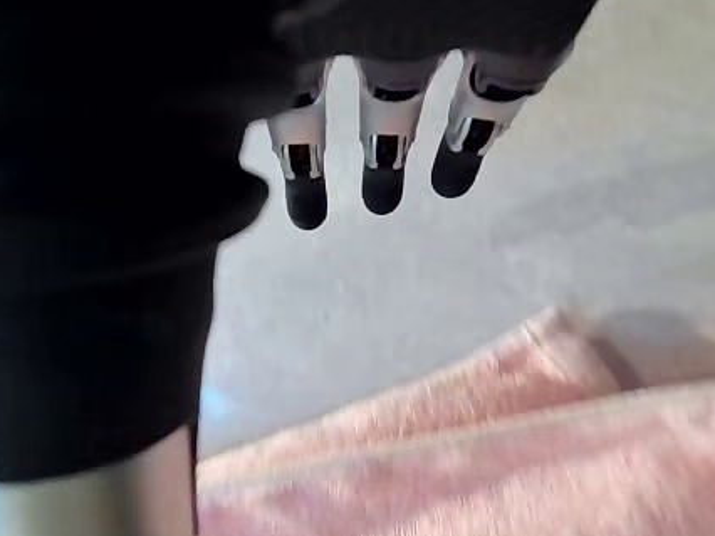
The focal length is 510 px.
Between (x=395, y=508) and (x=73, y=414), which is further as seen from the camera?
(x=395, y=508)

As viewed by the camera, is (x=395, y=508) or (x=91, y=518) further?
(x=395, y=508)

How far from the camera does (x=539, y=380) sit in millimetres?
237

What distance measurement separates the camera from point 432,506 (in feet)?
0.77

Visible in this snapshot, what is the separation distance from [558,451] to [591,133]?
5.73 inches

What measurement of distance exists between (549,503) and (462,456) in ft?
0.15

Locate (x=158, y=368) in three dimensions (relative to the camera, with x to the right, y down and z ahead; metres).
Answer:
(-0.022, 0.011, 0.055)

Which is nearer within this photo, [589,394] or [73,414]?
[73,414]

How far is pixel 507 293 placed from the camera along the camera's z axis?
242 millimetres

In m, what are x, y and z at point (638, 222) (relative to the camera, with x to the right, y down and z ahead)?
(0.126, -0.019, 0.240)

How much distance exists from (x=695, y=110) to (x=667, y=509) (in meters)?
0.18

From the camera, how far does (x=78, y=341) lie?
0.158 feet

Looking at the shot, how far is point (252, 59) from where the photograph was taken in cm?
5.6

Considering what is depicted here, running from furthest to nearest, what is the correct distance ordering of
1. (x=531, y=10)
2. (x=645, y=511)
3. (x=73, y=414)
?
(x=645, y=511), (x=531, y=10), (x=73, y=414)

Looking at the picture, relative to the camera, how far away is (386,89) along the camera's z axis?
0.13 m

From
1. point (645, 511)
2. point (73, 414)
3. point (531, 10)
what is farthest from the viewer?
point (645, 511)

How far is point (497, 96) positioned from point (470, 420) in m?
0.16

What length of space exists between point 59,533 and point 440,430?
207 mm

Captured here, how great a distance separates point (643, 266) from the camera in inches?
9.38

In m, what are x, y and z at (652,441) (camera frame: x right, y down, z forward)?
(0.133, 0.079, 0.231)

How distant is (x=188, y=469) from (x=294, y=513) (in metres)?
0.20

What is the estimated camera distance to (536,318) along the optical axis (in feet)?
0.79

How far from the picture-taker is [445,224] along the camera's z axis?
24.6 centimetres
